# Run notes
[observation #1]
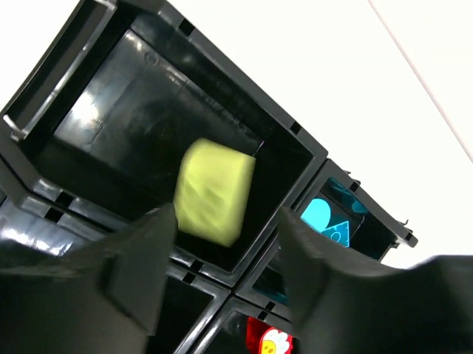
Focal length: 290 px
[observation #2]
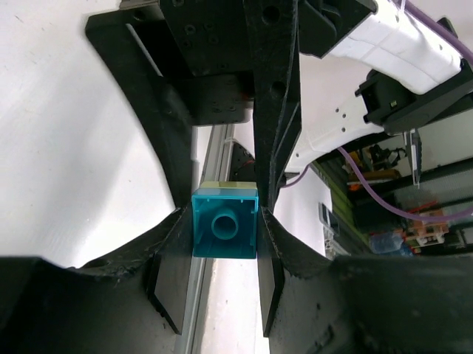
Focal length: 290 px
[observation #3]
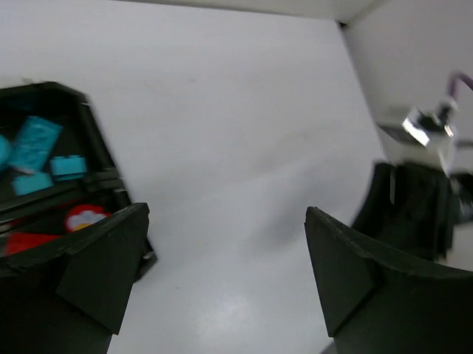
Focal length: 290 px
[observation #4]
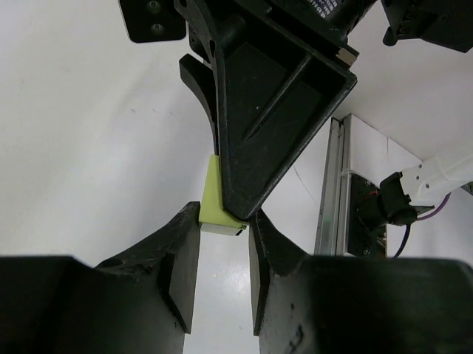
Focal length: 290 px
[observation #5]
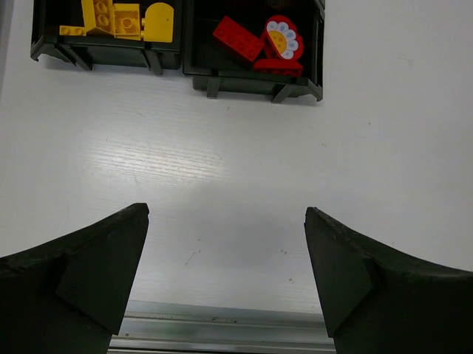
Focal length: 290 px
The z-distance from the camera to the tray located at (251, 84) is 0.355m.
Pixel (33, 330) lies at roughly 0.069m from the camera.
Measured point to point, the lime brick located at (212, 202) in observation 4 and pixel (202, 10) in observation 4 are 0.090m apart.
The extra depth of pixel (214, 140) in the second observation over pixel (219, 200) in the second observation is 0.530m.
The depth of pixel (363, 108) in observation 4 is 0.756m.
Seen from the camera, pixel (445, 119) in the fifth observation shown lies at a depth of 0.436m.
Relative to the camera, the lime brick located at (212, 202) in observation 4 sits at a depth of 0.128m.
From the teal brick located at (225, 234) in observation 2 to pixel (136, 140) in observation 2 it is 0.396m.
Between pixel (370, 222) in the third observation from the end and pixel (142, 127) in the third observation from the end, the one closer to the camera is pixel (370, 222) in the third observation from the end.
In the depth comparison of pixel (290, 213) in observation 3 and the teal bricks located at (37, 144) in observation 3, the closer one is the teal bricks located at (37, 144) in observation 3.
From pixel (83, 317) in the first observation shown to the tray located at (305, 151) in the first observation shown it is 0.170m.
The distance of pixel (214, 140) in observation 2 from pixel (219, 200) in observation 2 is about 0.541m.
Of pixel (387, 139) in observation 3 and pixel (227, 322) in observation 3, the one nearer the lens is pixel (227, 322) in observation 3.
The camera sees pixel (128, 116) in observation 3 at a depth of 0.437m.
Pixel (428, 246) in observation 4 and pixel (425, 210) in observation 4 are 0.274m apart.
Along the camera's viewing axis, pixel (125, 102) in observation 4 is 0.490m out.
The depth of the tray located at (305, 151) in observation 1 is 0.203m.
